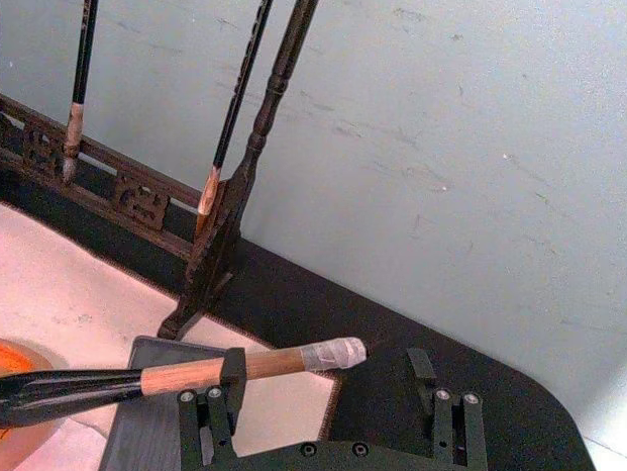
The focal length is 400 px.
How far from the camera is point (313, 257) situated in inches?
19.09

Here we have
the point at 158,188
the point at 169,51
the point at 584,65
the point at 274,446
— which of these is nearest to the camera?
the point at 274,446

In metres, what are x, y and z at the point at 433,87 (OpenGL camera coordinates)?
(0.116, 0.143, -0.385)

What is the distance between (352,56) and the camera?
394 millimetres

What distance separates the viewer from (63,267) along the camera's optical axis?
1.096 ft

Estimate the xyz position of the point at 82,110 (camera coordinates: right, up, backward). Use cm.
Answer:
(-17.6, 9.5, -29.7)

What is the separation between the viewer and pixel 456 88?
1.247 ft

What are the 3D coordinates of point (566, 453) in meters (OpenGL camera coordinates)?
(0.228, -0.196, -0.358)

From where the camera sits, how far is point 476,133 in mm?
390

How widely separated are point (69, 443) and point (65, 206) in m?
0.266

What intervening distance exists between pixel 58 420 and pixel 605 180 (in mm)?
475

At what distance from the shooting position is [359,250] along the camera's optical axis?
46.6 centimetres

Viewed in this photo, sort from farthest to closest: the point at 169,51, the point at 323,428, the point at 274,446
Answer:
1. the point at 169,51
2. the point at 323,428
3. the point at 274,446

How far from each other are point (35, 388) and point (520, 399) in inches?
16.33

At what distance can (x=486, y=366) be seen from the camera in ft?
1.425

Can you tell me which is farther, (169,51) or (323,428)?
(169,51)

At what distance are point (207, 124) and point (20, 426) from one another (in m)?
0.353

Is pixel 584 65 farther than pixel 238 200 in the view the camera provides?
Yes

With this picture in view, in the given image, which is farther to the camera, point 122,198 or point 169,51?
point 169,51

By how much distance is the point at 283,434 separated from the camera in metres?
0.274

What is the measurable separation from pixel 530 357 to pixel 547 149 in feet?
0.781

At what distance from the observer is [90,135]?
0.508 m

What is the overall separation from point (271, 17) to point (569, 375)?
511 mm
